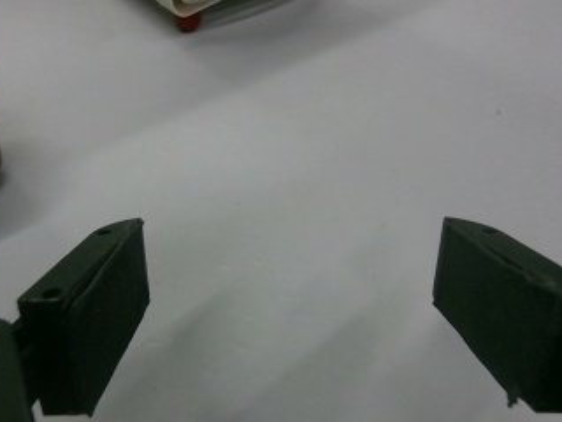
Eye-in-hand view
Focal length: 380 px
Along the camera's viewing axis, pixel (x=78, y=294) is 6.4 cm out.
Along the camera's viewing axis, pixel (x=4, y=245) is 13.0 cm out.
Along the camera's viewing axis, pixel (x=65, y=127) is 17.0 cm out.
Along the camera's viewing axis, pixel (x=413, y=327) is 12.3 cm out.
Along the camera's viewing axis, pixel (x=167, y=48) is 21.6 cm out.
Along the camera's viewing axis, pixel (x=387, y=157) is 17.2 cm out.
